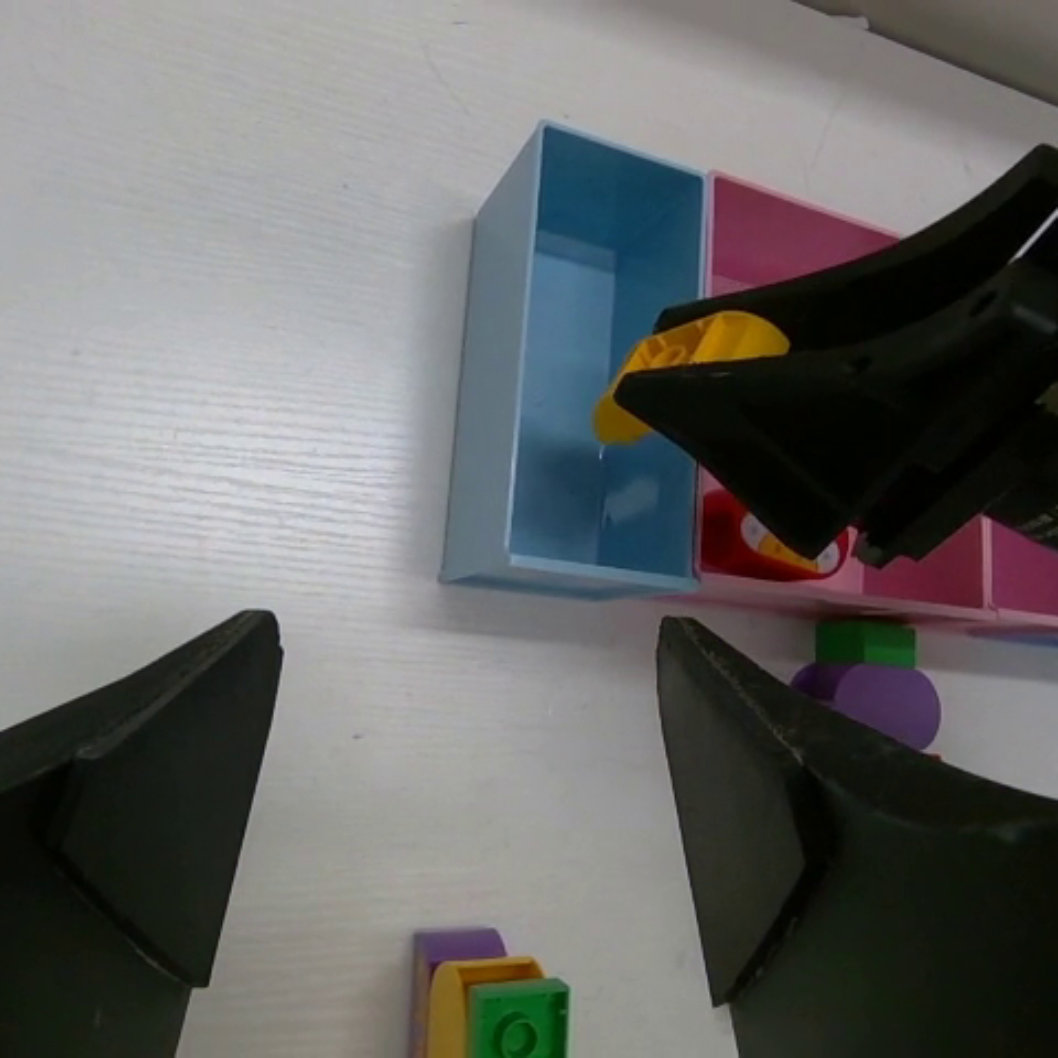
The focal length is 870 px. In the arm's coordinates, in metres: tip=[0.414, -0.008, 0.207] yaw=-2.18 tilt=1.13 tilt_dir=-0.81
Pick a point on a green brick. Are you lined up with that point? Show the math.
Green brick: pixel (519, 1019)
Going straight down, the gripper lands at: (281, 676)
Gap right in the image ≈ 0.070 m
Gap up in the image ≈ -0.109 m
Image right, in the arm's axes = (cos(yaw), sin(yaw)) = (cos(-2.18), sin(-2.18)) = (-0.572, -0.820)
Image up, in the arm's axes = (-sin(yaw), cos(yaw)) = (0.820, -0.572)
Move = gap right * image right + gap up * image up = 0.070 * (-0.572, -0.820) + (-0.109) * (0.820, -0.572) = (-0.129, 0.005) m
Goal = tip + move = (0.414, -0.008) + (-0.129, 0.005) = (0.285, -0.003) m
Distance to move = sqrt((-0.129)^2 + 0.005^2) = 0.129 m
Lined up (within 0.02 m)? 0.129 >= 0.02, so no
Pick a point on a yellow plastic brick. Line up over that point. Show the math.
Yellow plastic brick: pixel (728, 336)
Going straight down, the gripper lands at: (281, 676)
Gap right in the image ≈ 0.111 m
Gap up in the image ≈ 0.103 m
Image right, in the arm's axes = (cos(yaw), sin(yaw)) = (cos(-2.18), sin(-2.18)) = (-0.572, -0.820)
Image up, in the arm's axes = (-sin(yaw), cos(yaw)) = (0.820, -0.572)
Move = gap right * image right + gap up * image up = 0.111 * (-0.572, -0.820) + 0.103 * (0.820, -0.572) = (0.021, -0.150) m
Goal = tip + move = (0.414, -0.008) + (0.021, -0.150) = (0.435, -0.158) m
Distance to move = sqrt(0.021^2 + (-0.150)^2) = 0.151 m
Already lined up (within 0.02 m)? 0.151 >= 0.02, so no
